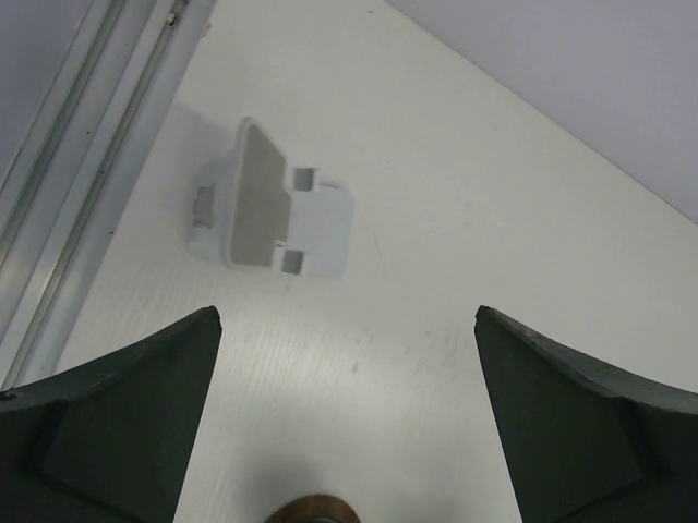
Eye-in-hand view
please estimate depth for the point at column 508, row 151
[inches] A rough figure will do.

15 in, roughly.

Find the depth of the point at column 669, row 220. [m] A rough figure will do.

Somewhere near 0.48 m.

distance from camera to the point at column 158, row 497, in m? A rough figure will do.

The point at column 158, row 497 sits about 0.10 m away.

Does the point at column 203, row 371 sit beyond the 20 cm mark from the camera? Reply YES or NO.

NO

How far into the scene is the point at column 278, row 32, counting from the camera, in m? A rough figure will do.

0.31 m.

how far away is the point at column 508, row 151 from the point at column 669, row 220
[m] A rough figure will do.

Just about 0.24 m.

